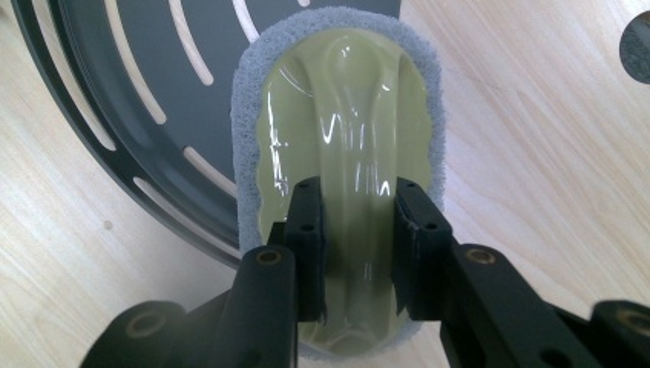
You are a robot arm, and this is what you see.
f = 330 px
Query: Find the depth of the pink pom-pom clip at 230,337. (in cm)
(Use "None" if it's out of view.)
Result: None
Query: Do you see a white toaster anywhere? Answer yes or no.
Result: no
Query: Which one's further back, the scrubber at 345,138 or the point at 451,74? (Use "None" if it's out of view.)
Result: The farther one is the point at 451,74.
